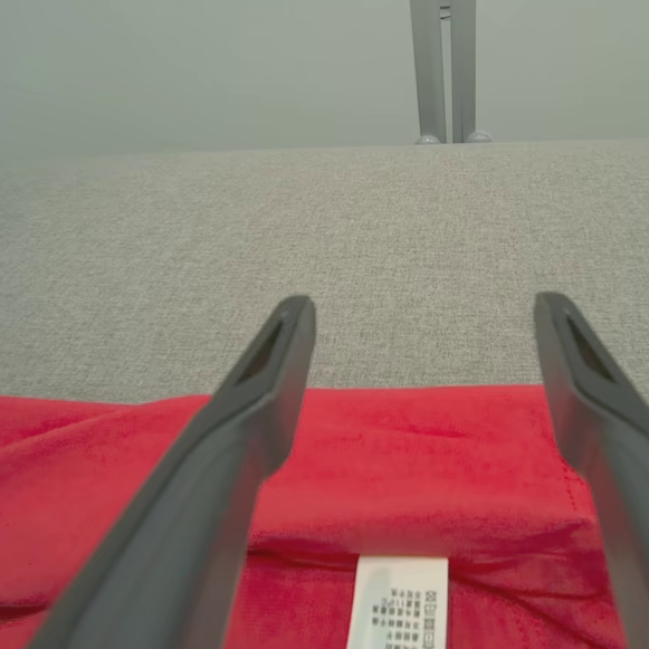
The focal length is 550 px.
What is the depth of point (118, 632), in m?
0.054
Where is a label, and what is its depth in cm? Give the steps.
Location: (393, 614)
Opposite edges: (351, 612), (447, 615)
Size in pixels = sqrt((447 - 351)^2 + (615 - 612)^2) = 96 px
True size ≈ 2.6 cm
Distance from the camera = focal length * true size / size in pixels = 550 * 2.6 / 96 = 14.9 cm
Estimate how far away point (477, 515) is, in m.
0.156
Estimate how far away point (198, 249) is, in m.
0.323
